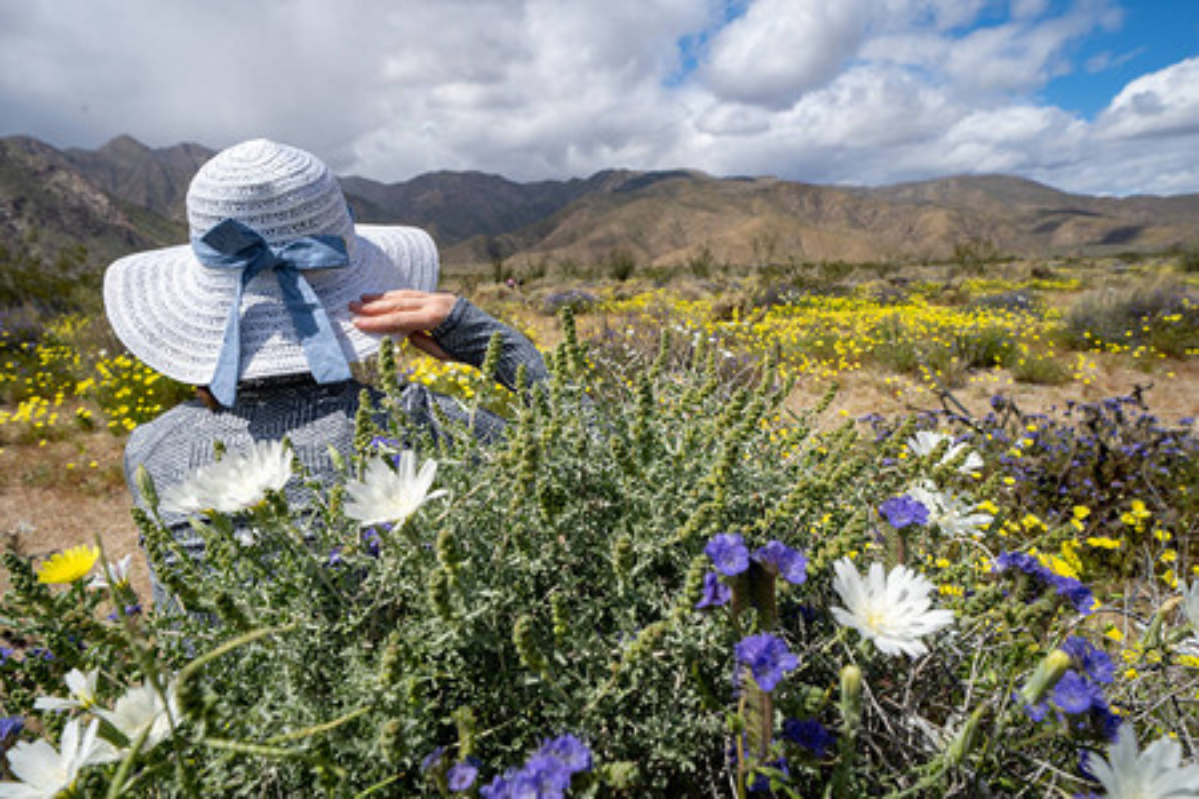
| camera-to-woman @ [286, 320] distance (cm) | 89.0 |
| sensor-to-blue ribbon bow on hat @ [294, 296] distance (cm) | 87.9 |
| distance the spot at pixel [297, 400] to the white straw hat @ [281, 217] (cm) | 23.3 |
